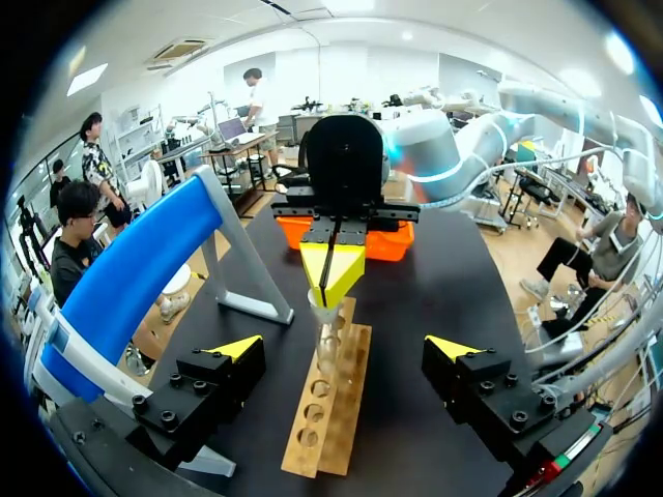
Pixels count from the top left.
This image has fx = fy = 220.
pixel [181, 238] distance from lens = 7.1 inches.
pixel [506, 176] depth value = 123.6 inches.
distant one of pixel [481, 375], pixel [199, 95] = Pixel [199, 95].
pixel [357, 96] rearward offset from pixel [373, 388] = 139.9 inches.
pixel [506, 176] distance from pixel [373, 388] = 180.3 inches.
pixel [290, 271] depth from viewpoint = 18.1 inches.
